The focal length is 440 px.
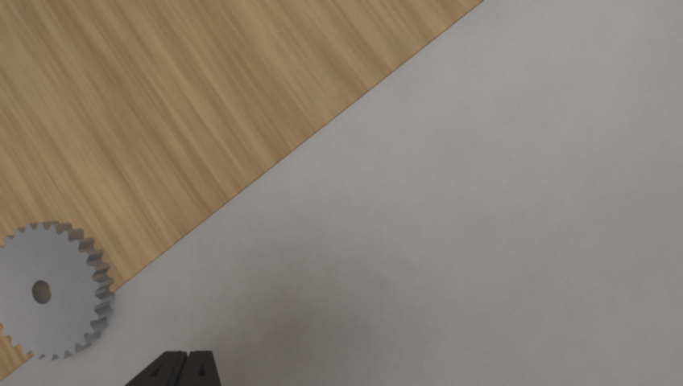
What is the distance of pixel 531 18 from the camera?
0.14 m

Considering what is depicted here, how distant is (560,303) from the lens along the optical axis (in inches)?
5.37

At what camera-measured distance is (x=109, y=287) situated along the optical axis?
0.574 feet

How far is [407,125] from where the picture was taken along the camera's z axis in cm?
14.5

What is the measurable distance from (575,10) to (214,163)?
127 millimetres

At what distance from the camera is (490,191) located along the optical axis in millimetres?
140

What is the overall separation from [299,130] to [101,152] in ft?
0.27

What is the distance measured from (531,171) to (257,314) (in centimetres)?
10.5

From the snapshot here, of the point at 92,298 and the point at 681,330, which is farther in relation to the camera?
the point at 92,298

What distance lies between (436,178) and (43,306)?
0.16 metres

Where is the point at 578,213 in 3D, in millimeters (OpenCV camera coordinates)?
(72, 6, 134)

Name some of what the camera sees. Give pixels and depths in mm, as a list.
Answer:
- gear (68, 282): 170 mm

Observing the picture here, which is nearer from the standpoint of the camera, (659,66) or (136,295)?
(659,66)

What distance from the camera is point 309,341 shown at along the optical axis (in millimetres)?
157

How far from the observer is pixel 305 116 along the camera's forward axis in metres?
0.15

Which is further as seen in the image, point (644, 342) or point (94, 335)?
point (94, 335)

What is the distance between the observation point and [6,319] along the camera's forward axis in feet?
0.58

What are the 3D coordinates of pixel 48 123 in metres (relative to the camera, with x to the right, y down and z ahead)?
(-0.118, -0.028, 0.179)
